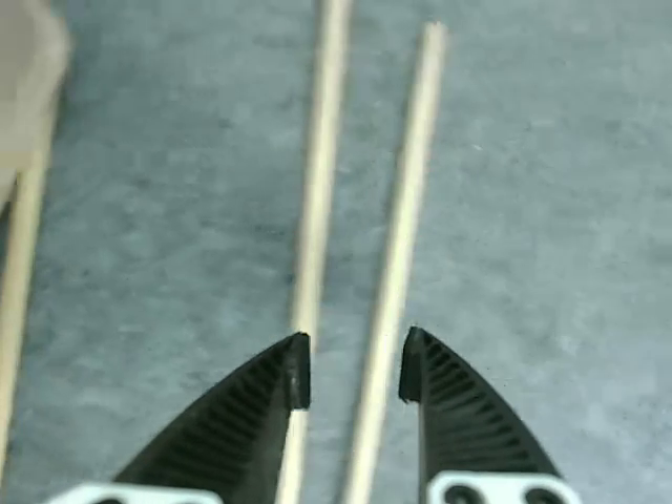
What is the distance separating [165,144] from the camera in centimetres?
17.7

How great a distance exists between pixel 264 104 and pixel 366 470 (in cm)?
14.2

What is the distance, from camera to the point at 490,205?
0.191 m

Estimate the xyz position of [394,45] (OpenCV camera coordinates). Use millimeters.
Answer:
(18, -84, 194)

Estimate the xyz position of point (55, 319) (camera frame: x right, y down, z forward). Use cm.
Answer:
(-10.1, 2.3, 16.3)

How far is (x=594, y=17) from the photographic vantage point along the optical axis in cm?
20.7

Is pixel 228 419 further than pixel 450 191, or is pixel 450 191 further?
pixel 450 191

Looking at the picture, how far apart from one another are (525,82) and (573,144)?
3.3cm

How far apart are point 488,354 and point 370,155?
0.090m

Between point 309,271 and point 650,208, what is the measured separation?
0.146 meters

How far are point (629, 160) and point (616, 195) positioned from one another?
0.057ft

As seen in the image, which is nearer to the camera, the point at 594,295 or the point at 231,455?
the point at 231,455

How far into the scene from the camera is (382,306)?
179mm

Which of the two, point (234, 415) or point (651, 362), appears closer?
point (234, 415)

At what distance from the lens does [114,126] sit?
175 millimetres

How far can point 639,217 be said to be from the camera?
0.199m

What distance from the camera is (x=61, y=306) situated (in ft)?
0.537

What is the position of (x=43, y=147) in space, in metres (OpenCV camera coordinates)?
(-0.108, -0.037, 0.168)

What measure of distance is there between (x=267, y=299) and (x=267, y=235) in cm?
2.4

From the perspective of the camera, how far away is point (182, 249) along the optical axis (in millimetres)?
173

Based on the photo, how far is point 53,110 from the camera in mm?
171
